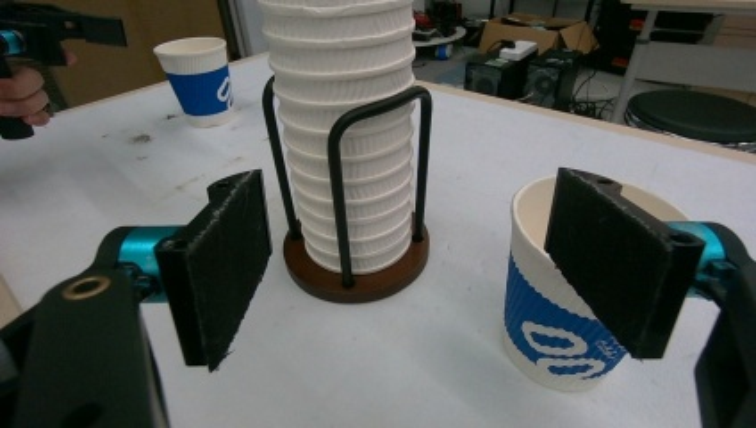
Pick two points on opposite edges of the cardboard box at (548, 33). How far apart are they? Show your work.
True span ≈ 69.6 cm
Edges: (484, 32), (593, 35)
Apparent span = √((593 - 484)² + (35 - 32)²) = 109 px
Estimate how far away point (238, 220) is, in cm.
8.8
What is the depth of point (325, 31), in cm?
17.0
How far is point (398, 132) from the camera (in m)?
0.211
